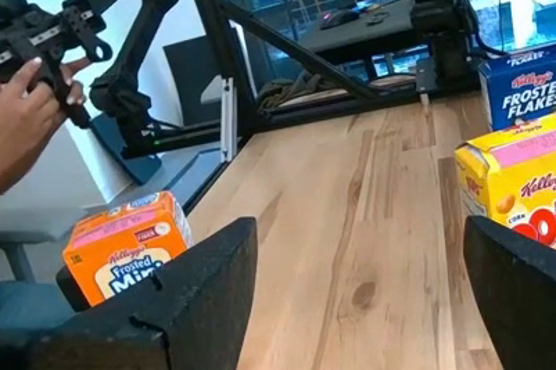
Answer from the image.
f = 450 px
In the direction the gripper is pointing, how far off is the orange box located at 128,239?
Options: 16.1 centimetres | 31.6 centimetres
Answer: 16.1 centimetres
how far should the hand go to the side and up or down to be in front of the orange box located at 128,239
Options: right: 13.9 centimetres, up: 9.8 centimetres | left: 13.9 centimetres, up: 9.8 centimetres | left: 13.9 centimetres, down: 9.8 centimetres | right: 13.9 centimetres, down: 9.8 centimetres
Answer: left: 13.9 centimetres, down: 9.8 centimetres
